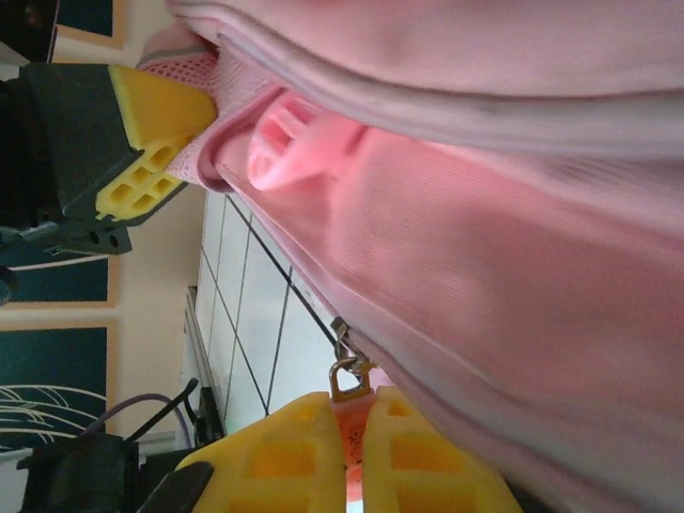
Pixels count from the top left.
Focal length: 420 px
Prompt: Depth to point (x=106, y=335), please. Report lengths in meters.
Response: 0.623 m.

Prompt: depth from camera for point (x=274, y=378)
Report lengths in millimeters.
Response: 279 mm from the camera.

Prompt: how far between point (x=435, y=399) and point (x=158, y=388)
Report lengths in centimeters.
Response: Somewhere around 71.7 cm.

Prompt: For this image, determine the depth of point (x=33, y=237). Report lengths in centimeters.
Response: Roughly 16.3 cm.

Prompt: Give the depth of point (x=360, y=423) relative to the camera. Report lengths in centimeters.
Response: The depth is 7.6 cm.

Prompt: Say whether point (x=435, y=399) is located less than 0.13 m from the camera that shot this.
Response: Yep.

